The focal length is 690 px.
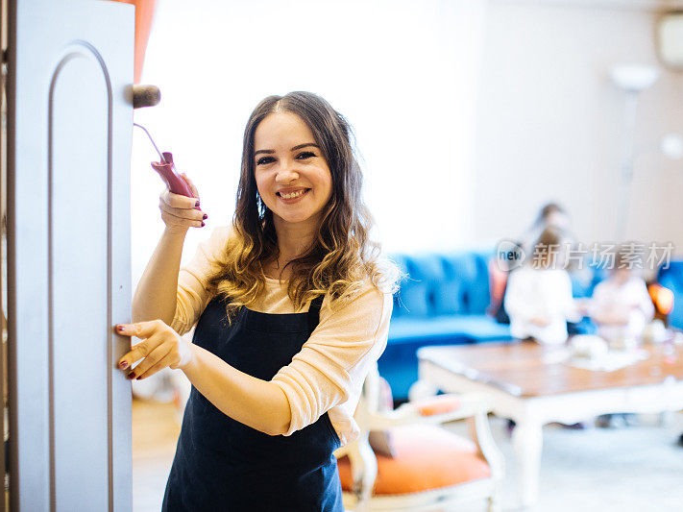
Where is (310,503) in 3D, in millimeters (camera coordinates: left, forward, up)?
(52, 1166, -420)

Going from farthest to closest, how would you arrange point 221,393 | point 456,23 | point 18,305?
1. point 456,23
2. point 221,393
3. point 18,305

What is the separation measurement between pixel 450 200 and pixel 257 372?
13.9ft

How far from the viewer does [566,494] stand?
304cm

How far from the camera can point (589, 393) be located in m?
2.88

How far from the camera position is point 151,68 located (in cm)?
415

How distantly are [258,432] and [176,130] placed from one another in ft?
11.2

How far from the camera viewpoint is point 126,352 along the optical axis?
84cm

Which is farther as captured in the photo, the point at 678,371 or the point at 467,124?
the point at 467,124

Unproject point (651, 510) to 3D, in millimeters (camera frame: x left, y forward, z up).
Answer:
(-1305, 2931, -1071)

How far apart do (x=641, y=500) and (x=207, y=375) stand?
272 centimetres

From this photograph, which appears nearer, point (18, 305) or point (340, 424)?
point (18, 305)

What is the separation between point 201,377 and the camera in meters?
0.91

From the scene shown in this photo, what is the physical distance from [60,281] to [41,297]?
0.03 m

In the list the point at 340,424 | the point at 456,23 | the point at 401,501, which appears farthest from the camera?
the point at 456,23

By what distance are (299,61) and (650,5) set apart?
10.5ft

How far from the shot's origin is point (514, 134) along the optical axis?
18.2ft

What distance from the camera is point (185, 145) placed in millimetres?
4291

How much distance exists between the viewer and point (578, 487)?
10.2 feet

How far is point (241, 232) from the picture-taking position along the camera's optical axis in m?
1.28

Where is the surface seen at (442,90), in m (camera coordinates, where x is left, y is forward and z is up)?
(-0.75, 5.14, 1.23)

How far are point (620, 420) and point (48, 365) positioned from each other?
3.87 meters
